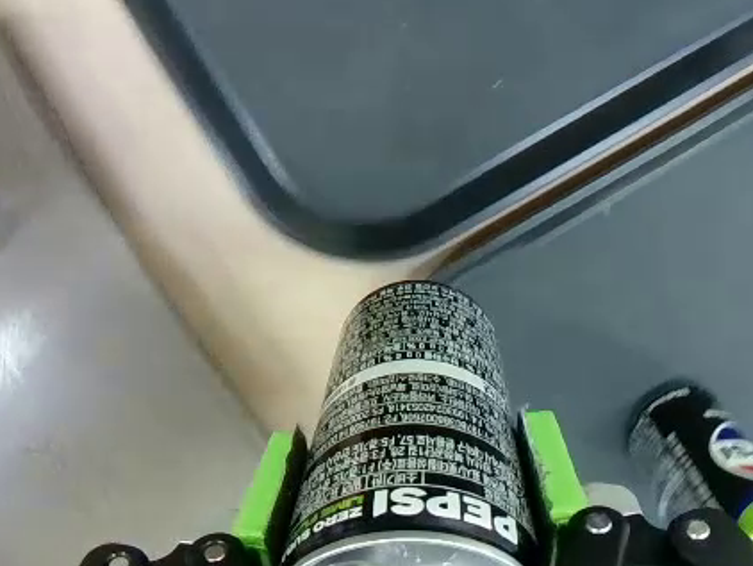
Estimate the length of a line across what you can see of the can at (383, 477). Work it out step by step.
Physical size ≈ 4.5 cm
Opposite edges: (302, 480), (520, 472)
Size in the image = sqrt((520 - 302)^2 + (480 - 472)^2) = 218 px
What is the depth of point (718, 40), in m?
0.239
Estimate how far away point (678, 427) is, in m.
0.263
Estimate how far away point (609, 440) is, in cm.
30.4
